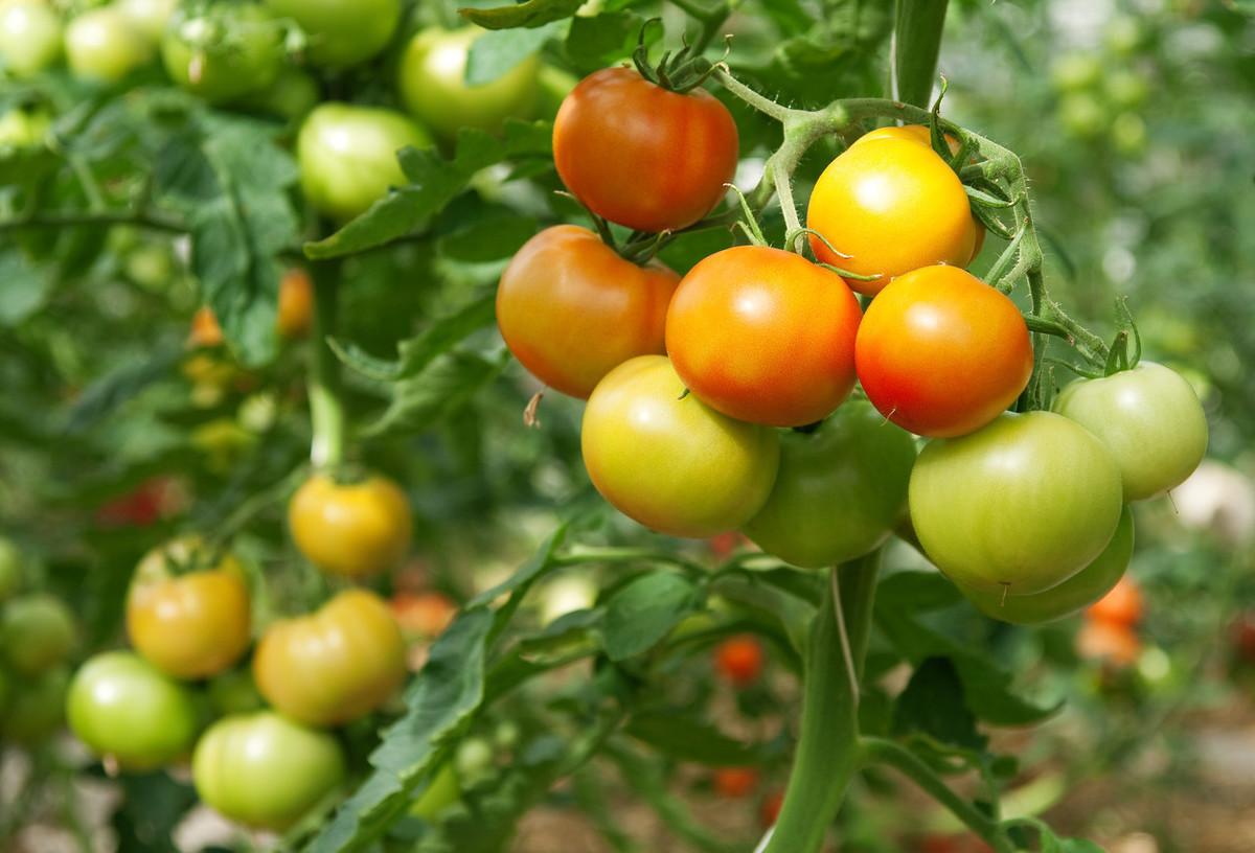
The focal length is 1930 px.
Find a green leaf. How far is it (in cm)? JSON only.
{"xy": [646, 613], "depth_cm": 83.2}
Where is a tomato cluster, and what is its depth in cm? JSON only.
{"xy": [814, 353], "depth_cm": 64.5}
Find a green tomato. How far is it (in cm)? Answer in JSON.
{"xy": [1016, 502], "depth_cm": 63.3}
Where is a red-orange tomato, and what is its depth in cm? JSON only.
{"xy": [765, 337], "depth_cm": 63.9}
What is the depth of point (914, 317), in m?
0.621
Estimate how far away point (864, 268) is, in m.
0.660
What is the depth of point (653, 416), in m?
0.675
